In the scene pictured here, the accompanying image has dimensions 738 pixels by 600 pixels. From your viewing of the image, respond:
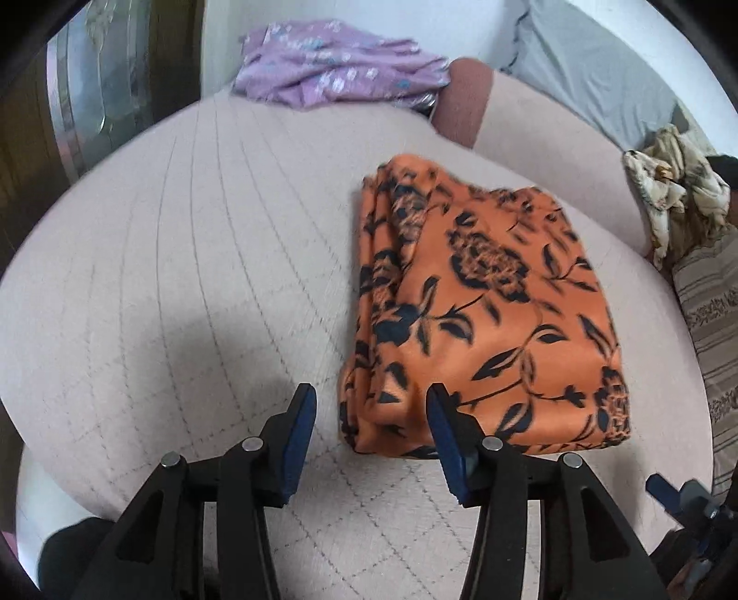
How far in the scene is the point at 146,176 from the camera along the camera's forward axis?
0.238m

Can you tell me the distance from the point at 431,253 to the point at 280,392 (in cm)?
12.7

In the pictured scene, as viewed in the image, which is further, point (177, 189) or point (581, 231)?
point (581, 231)

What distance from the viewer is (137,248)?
0.590 ft

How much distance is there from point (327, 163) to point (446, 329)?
0.261 m

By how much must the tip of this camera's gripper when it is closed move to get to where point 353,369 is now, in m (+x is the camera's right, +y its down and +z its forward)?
(-0.008, -0.002, 0.035)

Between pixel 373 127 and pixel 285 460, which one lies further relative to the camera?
pixel 373 127

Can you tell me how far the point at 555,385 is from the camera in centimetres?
14.8

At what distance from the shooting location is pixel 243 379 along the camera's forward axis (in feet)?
0.487

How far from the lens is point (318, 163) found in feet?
0.984

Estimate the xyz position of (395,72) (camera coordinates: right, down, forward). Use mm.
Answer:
(57, -493, 419)

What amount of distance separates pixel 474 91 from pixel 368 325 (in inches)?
23.47

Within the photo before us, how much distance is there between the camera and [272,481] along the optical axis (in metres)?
0.064

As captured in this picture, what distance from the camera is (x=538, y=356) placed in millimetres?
154

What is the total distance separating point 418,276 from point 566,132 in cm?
62.2

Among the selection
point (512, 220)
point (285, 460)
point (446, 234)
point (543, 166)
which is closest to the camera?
point (285, 460)

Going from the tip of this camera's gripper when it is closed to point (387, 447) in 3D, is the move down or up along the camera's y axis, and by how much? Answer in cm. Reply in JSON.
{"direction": "down", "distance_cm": 3.6}

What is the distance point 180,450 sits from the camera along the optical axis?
11.7 centimetres

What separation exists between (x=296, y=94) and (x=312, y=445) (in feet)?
1.833

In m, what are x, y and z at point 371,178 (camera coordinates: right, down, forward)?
(0.004, -0.139, 0.269)

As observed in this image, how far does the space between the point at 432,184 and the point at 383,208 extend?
0.051 m

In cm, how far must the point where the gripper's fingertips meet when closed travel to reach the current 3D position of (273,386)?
5.8

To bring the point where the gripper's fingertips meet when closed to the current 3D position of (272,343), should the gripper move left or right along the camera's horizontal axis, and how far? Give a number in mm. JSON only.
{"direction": "left", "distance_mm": 58}

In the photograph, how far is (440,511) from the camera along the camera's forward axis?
0.129 m

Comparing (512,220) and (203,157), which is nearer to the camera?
(512,220)

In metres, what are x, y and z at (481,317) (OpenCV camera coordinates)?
(0.067, 0.003, 0.157)

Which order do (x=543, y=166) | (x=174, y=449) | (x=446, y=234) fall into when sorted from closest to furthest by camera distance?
(x=174, y=449)
(x=446, y=234)
(x=543, y=166)
